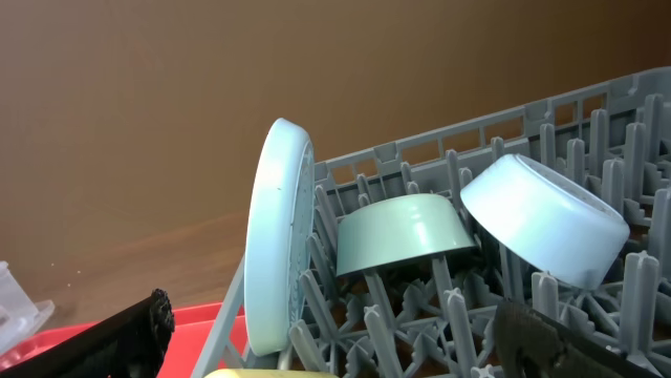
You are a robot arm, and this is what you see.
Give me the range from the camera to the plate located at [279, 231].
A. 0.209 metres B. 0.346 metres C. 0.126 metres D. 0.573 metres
A.
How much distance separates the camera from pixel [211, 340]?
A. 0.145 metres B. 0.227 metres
B.
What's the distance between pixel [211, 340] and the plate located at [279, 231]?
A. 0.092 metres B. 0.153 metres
A.
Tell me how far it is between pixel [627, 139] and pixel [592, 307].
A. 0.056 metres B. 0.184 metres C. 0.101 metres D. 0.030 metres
B.
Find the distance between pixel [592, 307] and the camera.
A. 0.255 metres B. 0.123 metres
A.
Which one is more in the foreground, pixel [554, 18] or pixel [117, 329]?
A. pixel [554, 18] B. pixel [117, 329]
B.
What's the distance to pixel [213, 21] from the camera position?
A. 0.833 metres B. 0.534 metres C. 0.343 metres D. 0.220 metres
B.
